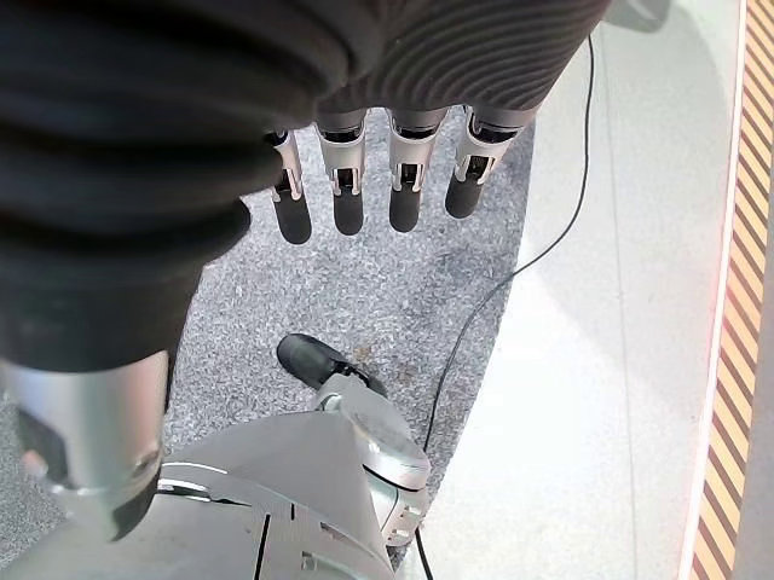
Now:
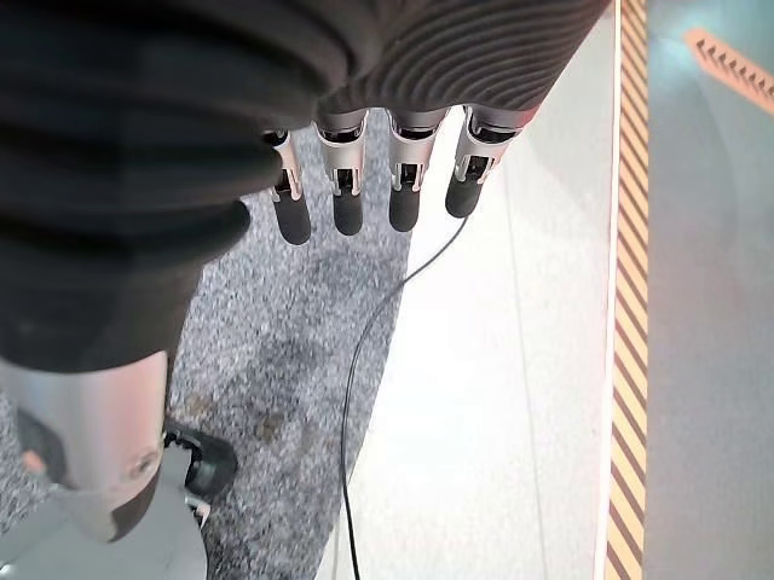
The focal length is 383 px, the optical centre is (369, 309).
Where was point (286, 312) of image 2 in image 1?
[420, 293]
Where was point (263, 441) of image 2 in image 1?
[403, 384]
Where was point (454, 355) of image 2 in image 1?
[557, 337]
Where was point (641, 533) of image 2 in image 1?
[737, 516]
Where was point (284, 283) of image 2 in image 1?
[419, 272]
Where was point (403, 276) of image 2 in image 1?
[513, 268]
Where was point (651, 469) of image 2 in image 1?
[752, 459]
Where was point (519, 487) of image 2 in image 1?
[613, 454]
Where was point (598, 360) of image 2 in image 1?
[701, 353]
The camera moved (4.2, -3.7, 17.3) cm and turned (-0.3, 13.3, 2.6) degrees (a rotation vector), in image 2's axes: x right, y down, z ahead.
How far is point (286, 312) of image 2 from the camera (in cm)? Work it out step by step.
Same point in image 1: (420, 293)
Lens distortion: small
Corrected for the turn = (420, 293) rotated by (0.3, -13.3, -2.6) degrees = (330, 291)
Shift in x = 330 - 286 = 44 px
Pixels from centre = 330 - 369 = -39 px
Depth = (focal length * move right - pixels from centre * move ahead) / shift = (383 * 4.2 - (-39) * 17.3) / 44 = (1608.6 - (-674.7)) / 44 = 2283.3 / 44 = 51.9 cm
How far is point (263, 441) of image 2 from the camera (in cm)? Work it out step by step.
Same point in image 1: (403, 384)
Lens distortion: small
Corrected for the turn = (403, 384) rotated by (0.3, -13.3, -2.6) degrees = (317, 383)
Shift in y = 383 - 441 = -58 px
Pixels from centre = 383 - 309 = 74 px
Depth = (focal length * move down - pixels from centre * move ahead) / shift = (383 * (-3.7) - 74 * 17.3) / (-58) = (-1417.1 - 1280.2) / (-58) = -2697.3 / (-58) = 46.5 cm
